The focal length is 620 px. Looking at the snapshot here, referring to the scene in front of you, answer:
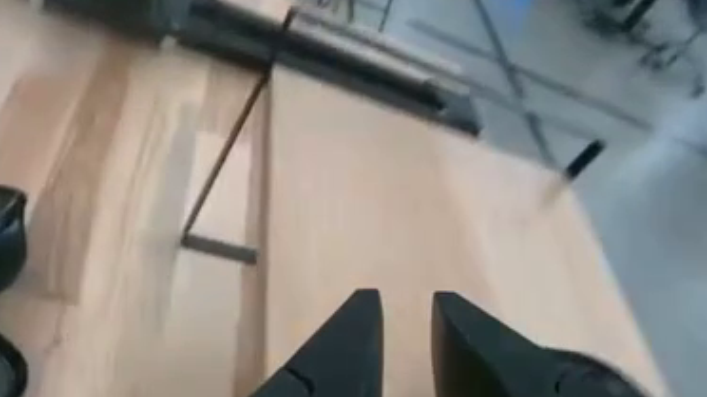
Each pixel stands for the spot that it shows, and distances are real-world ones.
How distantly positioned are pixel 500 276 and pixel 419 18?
307.7cm

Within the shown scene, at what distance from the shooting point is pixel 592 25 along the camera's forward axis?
4471 millimetres

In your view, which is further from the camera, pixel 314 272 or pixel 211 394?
pixel 211 394

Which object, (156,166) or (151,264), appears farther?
(156,166)

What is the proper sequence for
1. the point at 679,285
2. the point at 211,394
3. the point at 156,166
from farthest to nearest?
the point at 679,285, the point at 156,166, the point at 211,394

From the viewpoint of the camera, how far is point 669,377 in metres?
2.124

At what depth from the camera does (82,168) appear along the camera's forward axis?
0.407 metres

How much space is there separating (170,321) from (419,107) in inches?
14.94

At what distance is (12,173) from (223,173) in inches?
5.67

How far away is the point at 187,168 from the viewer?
1.489ft

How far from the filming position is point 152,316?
35.8 cm

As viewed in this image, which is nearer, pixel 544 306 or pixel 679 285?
pixel 544 306

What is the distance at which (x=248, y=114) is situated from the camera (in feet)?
1.745

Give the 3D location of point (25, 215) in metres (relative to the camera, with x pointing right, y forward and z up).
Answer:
(-0.195, 0.363, -0.010)

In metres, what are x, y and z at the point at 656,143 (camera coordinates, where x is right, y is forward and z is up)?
(1.729, 3.528, 0.314)

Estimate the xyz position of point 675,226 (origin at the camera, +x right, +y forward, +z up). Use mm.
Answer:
(1521, 2912, -135)

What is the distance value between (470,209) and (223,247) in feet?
0.602

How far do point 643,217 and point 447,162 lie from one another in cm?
282.0

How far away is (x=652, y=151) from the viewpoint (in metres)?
3.426

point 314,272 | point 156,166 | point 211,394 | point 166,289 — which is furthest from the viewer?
point 156,166

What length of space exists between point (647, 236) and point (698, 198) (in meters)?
0.752

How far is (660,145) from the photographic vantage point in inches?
139.17

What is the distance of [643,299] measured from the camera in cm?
237.8
